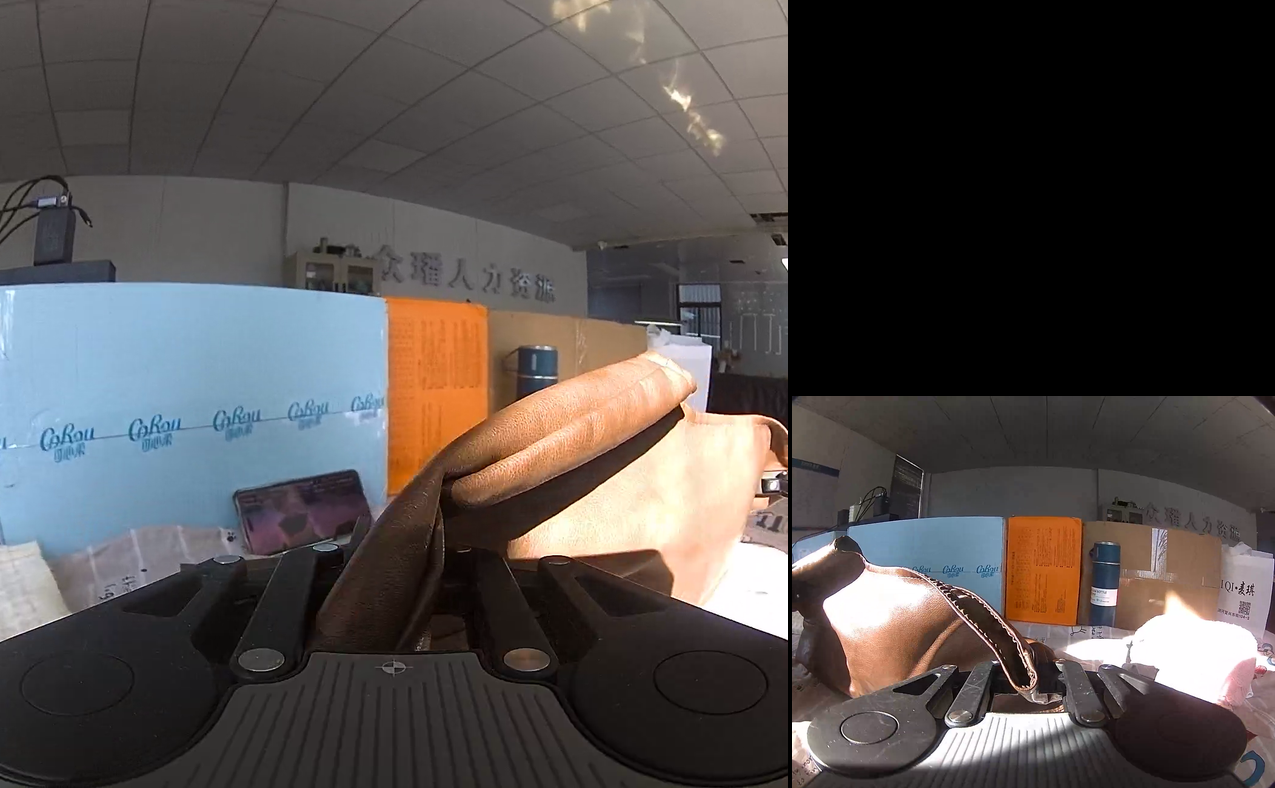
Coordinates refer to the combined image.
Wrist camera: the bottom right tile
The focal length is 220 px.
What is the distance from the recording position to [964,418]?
204.1cm

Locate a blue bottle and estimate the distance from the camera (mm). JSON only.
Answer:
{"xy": [1104, 583], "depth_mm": 479}

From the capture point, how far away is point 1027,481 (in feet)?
12.479

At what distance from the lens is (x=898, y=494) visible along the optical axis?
3093mm

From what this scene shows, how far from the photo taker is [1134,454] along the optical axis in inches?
105.92

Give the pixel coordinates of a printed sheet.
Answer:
(1093,633)

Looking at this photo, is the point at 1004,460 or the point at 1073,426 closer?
the point at 1073,426

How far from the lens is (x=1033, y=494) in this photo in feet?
12.589

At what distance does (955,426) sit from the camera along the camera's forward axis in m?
2.208

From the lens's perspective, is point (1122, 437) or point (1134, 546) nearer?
point (1134, 546)

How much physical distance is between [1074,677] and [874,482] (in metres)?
3.645

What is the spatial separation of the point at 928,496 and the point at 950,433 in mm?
1865

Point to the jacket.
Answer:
[891, 619]

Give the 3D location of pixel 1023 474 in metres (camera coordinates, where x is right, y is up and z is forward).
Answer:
(-0.059, 2.295, 3.785)

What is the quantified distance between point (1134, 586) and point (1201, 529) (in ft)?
15.274

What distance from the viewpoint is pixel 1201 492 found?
129.78 inches

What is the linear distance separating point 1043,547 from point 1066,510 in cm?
362.5

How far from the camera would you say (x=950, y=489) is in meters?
3.949

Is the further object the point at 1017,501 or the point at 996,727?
the point at 1017,501

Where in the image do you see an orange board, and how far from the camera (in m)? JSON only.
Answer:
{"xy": [1042, 570], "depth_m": 0.581}

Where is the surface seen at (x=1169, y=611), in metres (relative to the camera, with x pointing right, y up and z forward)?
(0.379, -0.039, 0.508)
